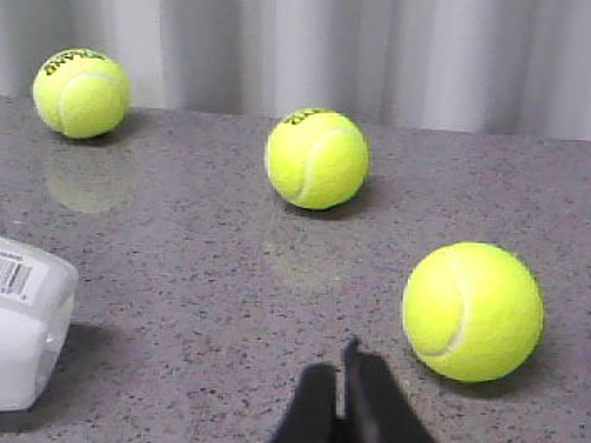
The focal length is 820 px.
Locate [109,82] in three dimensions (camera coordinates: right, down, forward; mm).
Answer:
(-136, -102, 606)

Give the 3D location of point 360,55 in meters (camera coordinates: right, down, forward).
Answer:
(0.054, -0.138, 0.675)

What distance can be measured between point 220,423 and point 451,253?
0.132 meters

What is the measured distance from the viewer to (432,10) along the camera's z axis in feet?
2.107

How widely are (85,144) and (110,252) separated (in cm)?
16.2

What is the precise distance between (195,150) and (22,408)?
11.22 inches

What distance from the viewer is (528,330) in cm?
37.2

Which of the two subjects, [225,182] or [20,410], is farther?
[225,182]

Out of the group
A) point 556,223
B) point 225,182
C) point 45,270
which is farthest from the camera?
point 225,182

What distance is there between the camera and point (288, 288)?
464mm

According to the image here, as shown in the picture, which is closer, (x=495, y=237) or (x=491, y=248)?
(x=491, y=248)

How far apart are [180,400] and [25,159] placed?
0.291 metres

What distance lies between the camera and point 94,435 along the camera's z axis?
364mm

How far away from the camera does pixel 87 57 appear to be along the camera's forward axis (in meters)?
0.607

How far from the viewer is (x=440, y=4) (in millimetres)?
636

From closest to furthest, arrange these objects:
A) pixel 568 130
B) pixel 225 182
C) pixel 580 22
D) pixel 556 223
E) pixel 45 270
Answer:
pixel 45 270
pixel 556 223
pixel 225 182
pixel 580 22
pixel 568 130

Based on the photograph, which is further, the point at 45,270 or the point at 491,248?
the point at 491,248

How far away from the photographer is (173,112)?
686mm

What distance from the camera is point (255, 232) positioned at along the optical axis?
518 mm

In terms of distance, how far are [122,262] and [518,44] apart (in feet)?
1.206

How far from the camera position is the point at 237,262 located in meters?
0.487

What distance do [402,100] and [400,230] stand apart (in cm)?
19.9

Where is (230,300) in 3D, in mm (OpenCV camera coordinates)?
(-35, 43, 453)
